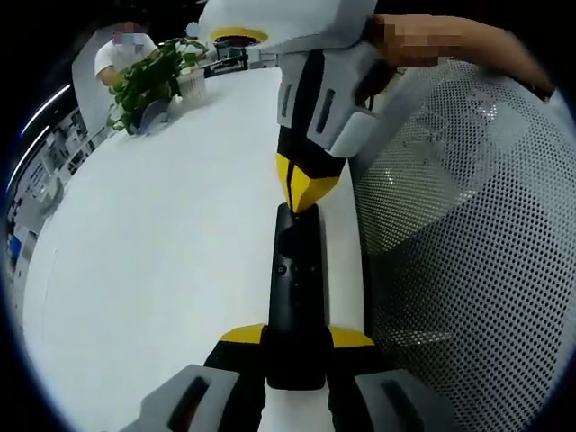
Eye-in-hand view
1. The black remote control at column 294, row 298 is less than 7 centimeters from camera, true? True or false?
false
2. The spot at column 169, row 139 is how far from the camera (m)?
about 0.307 meters
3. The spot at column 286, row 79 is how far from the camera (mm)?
about 105 millimeters
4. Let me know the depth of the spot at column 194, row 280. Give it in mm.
about 144 millimeters
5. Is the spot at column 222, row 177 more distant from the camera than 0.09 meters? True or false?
true
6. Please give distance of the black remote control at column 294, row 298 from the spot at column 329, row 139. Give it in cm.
about 10.3 centimeters
